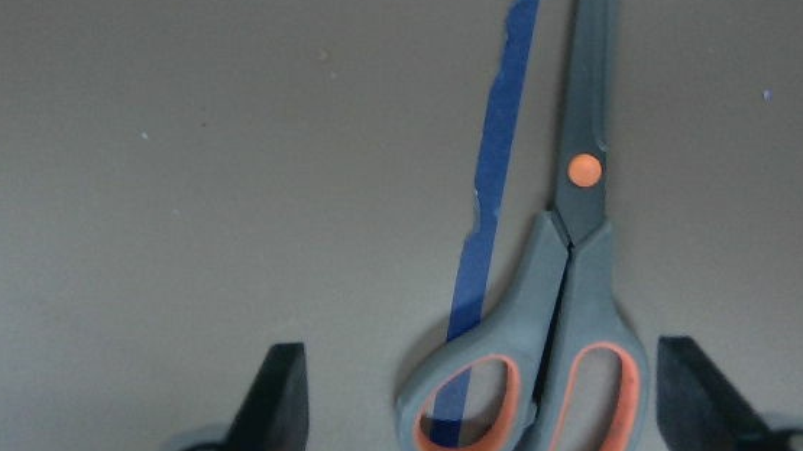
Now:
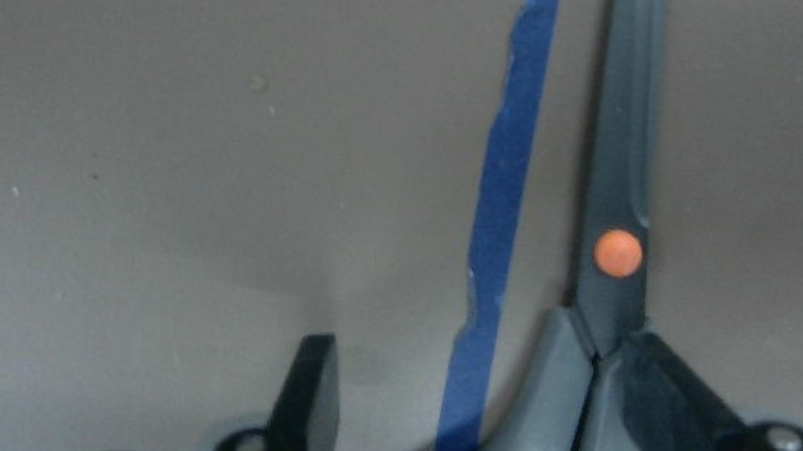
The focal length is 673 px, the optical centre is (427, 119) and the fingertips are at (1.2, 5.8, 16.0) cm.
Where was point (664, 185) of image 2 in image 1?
[617, 123]
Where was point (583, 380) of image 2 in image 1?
[561, 262]
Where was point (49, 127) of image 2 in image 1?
[170, 89]
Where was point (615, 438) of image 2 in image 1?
[585, 302]
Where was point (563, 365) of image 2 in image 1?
[546, 253]
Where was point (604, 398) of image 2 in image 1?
[576, 274]
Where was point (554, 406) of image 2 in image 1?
[539, 284]
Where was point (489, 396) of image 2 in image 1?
[490, 280]
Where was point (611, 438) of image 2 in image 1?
[582, 303]
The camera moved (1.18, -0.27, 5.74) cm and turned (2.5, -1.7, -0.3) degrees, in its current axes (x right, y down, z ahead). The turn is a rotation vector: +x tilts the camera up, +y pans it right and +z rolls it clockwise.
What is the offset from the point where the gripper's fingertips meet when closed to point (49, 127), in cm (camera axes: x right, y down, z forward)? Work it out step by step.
Match in image 1: (170, 89)
Lens distortion: small
Without the rotation = (170, 89) rotated by (-2.5, 1.7, 0.3) degrees = (193, 117)
Disparity in x = 193 − 49 = 144 px
Pixels from centre = 193 − 427 = -234 px
Depth = (focal length × move right − pixels from centre × move ahead) ÷ disparity = (673 × 1.18 − (-234) × 5.74) ÷ 144 = (794.14 − (-1343.16)) ÷ 144 = 2137.3 ÷ 144 = 14.8 cm
Right of the camera = (x − centre x) × depth ÷ focal length = (49 − 427) × 14.8 ÷ 673 = -8.3 cm
Down from the camera = (y − centre y) × depth ÷ focal length = (127 − 119) × 14.8 ÷ 673 = 0.2 cm
Offset = (right, down, depth) − fingertips = (-8.3, 0.2, 14.8) − (1.2, 5.8, 16.0) = (-9.5, -5.6, -1.2) cm
Between the fingers? no
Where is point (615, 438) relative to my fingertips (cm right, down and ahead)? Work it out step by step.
Match in image 1: (585, 302)
Lens distortion: small
Without the rotation = (585, 302) rotated by (-2.5, 1.7, 0.3) degrees = (607, 336)
Disparity in y = 336 − 438 = -102 px
Pixels from centre = 336 − 119 = 217 px
Depth = (focal length × move down − pixels from centre × move ahead) ÷ disparity = (673 × (-0.27) − 217 × 5.74) ÷ (-102) = (-181.71 − 1245.58) ÷ (-102) = -1427.29 ÷ (-102) = 14.0 cm
Right of the camera = (x − centre x) × depth ÷ focal length = (615 − 427) × 14.0 ÷ 673 = 3.9 cm
Down from the camera = (y − centre y) × depth ÷ focal length = (438 − 119) × 14.0 ÷ 673 = 6.6 cm
Offset = (right, down, depth) − fingertips = (3.9, 6.6, 14.0) − (1.2, 5.8, 16.0) = (2.7, 0.8, -2.0) cm
Between the fingers? maybe
